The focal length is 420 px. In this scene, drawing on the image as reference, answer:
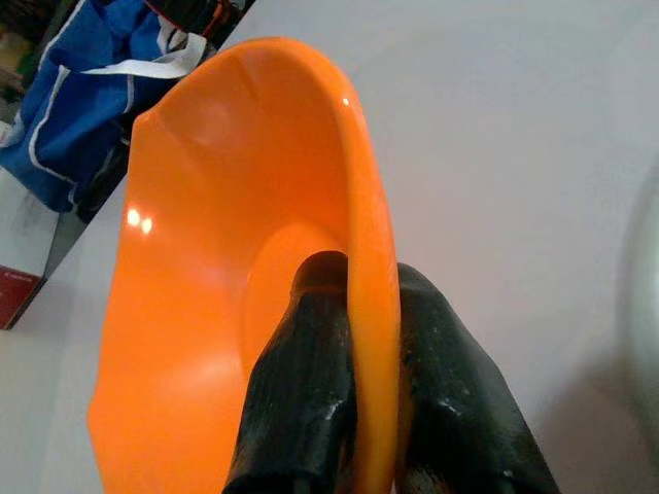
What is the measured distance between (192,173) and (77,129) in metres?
0.43

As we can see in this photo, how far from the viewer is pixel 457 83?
16.7cm

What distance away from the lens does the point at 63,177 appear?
0.58 m

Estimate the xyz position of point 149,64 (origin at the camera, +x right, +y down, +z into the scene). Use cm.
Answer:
(-21.7, -21.3, 50.1)

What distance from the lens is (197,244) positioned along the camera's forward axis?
0.19m

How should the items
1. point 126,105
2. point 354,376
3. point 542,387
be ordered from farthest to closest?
point 126,105, point 542,387, point 354,376

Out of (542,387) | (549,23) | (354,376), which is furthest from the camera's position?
(549,23)

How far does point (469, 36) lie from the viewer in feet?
0.57

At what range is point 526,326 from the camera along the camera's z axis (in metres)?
0.11

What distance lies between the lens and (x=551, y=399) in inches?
4.02

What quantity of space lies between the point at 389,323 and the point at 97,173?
650 mm

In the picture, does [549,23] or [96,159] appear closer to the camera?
[549,23]

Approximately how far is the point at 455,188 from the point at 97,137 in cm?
53.2

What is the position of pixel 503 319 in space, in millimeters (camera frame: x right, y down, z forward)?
(49, 22, 117)

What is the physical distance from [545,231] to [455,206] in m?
0.03

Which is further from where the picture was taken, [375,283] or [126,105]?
[126,105]

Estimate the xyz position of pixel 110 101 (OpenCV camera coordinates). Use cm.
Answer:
(-26.9, -17.2, 51.1)

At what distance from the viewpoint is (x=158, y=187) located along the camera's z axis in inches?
7.20

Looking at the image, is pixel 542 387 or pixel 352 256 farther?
pixel 542 387

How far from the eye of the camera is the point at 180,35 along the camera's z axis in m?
0.50

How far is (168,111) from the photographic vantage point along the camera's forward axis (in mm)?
162

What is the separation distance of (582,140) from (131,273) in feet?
0.60

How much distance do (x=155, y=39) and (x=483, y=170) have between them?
550 millimetres
